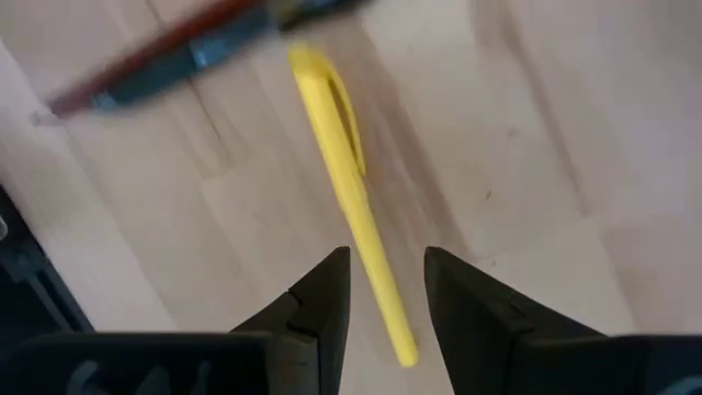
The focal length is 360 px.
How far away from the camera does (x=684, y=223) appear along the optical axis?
0.127 meters

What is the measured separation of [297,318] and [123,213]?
0.429 feet

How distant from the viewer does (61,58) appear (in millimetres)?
142

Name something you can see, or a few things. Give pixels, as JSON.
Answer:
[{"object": "yellow highlighter", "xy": [350, 192]}]

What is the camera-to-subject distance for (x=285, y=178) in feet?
0.467

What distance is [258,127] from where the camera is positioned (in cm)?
13.9

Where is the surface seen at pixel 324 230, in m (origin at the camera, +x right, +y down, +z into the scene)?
(-0.012, 0.013, 0.146)

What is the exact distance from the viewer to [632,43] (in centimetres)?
11.7

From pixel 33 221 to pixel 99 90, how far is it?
7.2cm

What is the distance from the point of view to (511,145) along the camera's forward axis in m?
0.129

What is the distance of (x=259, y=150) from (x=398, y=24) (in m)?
0.070

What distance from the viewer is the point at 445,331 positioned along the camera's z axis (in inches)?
3.45

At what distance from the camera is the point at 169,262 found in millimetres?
158

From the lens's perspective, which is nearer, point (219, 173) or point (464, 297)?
point (464, 297)

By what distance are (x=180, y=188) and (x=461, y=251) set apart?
119mm

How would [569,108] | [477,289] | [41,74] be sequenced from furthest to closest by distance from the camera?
[41,74]
[569,108]
[477,289]

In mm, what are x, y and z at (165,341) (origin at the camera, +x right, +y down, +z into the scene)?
(-19, 14, 35)

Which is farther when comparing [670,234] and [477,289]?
[670,234]
